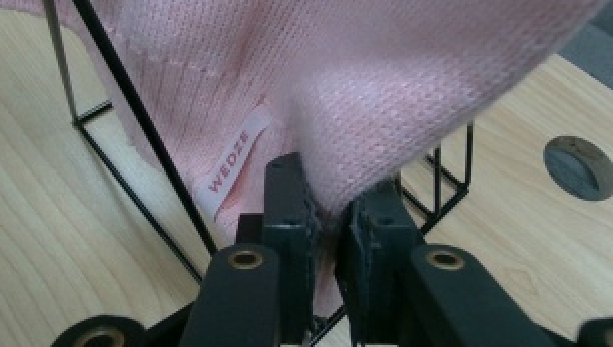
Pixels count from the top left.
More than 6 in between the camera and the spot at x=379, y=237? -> Nope
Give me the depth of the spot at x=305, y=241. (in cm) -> 7.8
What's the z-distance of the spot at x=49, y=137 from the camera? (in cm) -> 25.6
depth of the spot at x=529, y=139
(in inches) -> 12.0
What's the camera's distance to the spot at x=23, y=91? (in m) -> 0.269
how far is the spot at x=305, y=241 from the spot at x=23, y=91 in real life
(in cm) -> 27.2
